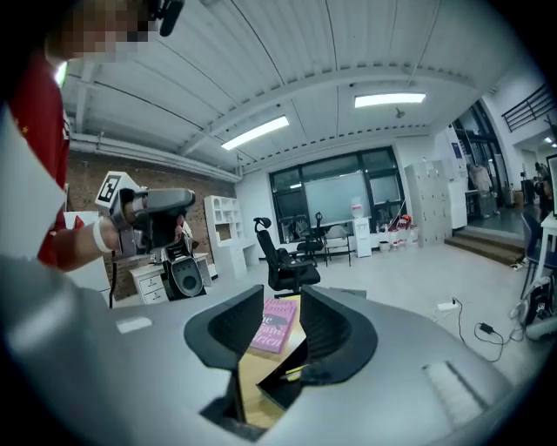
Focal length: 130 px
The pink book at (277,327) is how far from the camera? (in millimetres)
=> 365 millimetres
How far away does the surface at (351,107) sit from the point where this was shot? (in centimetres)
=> 171.2 centimetres
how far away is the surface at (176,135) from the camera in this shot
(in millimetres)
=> 1698 millimetres
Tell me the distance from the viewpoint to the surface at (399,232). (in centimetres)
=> 225.5 centimetres
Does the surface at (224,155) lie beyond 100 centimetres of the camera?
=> Yes
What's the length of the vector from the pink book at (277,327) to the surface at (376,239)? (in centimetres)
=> 320.4 centimetres
